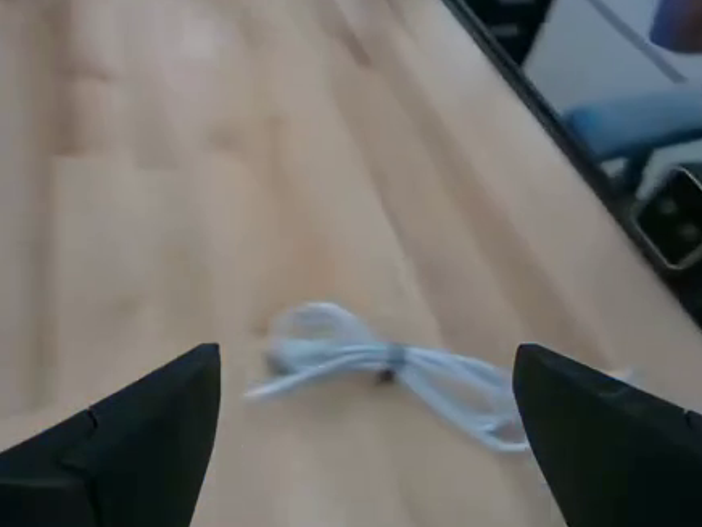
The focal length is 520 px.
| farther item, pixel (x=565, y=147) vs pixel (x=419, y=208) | pixel (x=565, y=147) |
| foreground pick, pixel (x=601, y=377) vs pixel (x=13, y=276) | pixel (x=601, y=377) |
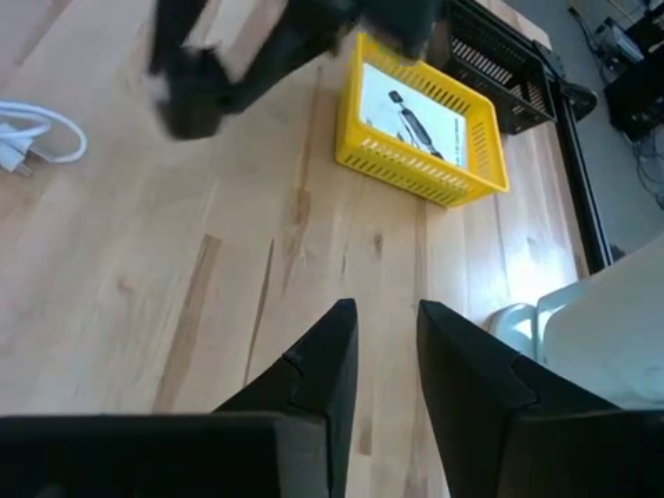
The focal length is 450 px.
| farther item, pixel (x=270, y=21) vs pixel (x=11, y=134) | pixel (x=270, y=21) |
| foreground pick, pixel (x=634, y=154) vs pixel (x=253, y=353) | pixel (x=253, y=353) |
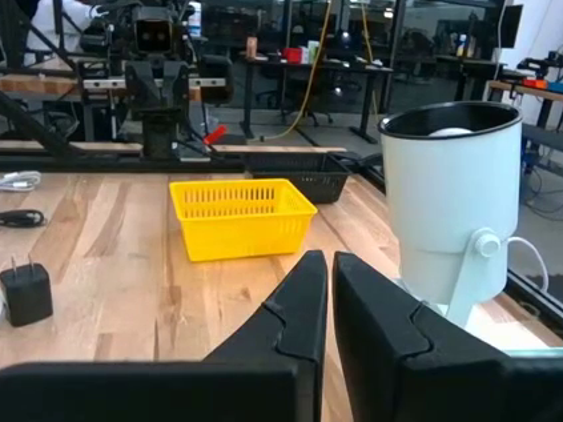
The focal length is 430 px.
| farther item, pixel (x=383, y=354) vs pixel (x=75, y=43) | pixel (x=75, y=43) |
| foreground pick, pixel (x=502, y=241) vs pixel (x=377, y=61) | pixel (x=502, y=241) |
